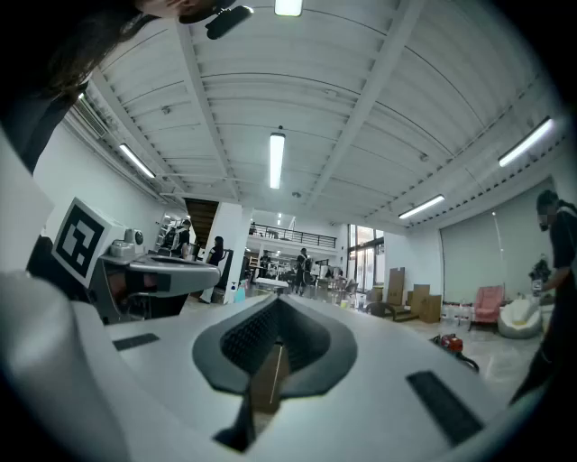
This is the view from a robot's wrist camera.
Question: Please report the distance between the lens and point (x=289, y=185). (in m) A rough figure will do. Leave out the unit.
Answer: 2.89

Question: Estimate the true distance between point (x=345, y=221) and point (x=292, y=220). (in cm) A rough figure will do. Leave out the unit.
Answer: 222

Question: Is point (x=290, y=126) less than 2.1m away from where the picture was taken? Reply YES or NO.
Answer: YES

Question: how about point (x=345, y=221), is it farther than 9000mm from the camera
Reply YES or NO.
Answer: NO

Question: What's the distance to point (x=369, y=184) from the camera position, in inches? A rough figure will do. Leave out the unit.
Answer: 93

